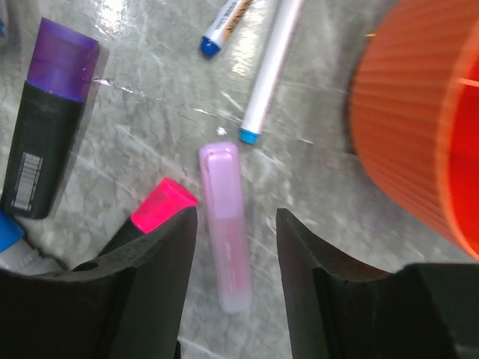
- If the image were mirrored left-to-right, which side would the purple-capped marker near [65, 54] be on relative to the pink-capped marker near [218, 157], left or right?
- Right.
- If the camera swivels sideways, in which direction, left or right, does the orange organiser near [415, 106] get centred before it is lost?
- Right.
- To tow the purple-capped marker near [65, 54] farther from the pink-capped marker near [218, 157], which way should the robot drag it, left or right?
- Left.
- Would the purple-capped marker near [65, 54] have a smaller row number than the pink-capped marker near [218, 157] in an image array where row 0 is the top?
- Yes.
